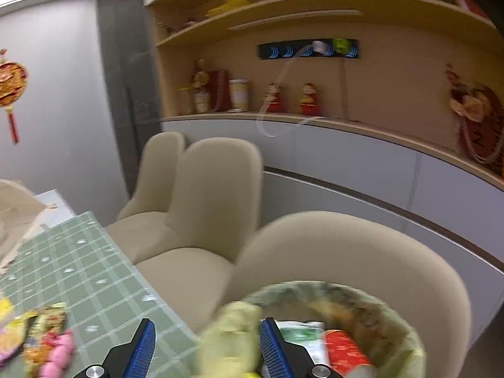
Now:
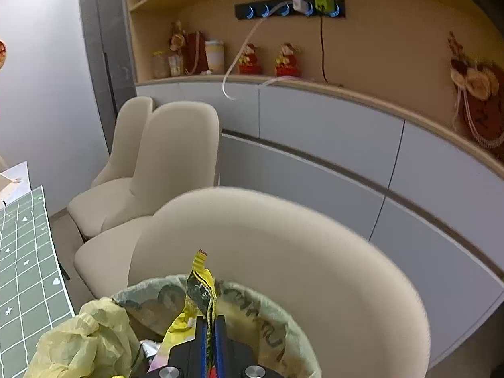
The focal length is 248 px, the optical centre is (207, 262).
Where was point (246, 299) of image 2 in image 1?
[347, 294]
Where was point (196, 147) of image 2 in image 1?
[239, 181]
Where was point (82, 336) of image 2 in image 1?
[234, 332]
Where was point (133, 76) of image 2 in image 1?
[159, 112]
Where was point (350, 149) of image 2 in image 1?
[375, 180]
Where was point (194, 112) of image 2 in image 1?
[233, 148]
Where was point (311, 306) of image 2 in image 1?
[394, 292]
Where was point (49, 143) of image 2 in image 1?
[68, 175]
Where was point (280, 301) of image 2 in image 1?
[372, 292]
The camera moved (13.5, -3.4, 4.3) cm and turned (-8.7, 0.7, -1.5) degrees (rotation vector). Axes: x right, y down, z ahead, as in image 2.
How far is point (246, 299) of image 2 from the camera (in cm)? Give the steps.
Same point in image 1: (347, 294)
Lens distortion: too large to triangulate
Depth by eye ≈ 24.5 cm
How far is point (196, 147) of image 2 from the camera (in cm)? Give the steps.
Same point in image 1: (239, 181)
Lens distortion: too large to triangulate
Depth by eye ≈ 68.7 cm
